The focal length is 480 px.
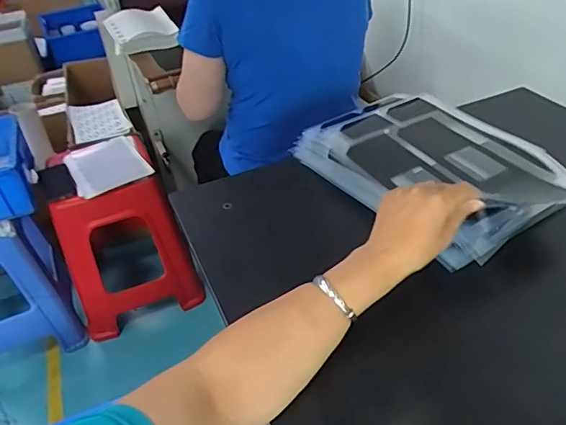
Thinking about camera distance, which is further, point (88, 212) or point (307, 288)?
point (88, 212)

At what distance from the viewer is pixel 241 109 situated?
0.979m

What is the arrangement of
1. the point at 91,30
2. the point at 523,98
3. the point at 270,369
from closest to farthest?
the point at 270,369, the point at 523,98, the point at 91,30

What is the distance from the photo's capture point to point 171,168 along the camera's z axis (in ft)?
4.766

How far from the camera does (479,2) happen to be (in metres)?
1.582

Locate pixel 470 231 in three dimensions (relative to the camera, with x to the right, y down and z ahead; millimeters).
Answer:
(220, 22, 568)

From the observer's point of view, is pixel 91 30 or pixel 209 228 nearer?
pixel 209 228

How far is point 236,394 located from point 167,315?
1.121 m

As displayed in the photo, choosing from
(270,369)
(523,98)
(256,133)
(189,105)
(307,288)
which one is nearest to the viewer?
(270,369)

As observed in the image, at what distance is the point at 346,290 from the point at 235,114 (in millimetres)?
634

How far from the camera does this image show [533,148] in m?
0.687

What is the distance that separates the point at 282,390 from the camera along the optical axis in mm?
433

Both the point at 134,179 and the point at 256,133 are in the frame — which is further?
the point at 134,179

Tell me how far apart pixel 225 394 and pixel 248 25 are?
2.960 ft

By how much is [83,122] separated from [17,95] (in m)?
0.698

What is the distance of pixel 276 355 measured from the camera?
0.431 m

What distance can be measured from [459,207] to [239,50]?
822 millimetres

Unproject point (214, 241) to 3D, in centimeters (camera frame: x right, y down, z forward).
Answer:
(-8.9, 3.8, 63.4)

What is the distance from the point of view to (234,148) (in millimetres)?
1064

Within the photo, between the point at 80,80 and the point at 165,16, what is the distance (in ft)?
2.975

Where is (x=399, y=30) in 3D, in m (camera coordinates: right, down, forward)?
(0.382, -0.597, 1.587)

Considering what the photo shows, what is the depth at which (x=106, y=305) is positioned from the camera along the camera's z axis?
1.431 meters

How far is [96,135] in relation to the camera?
1560 mm
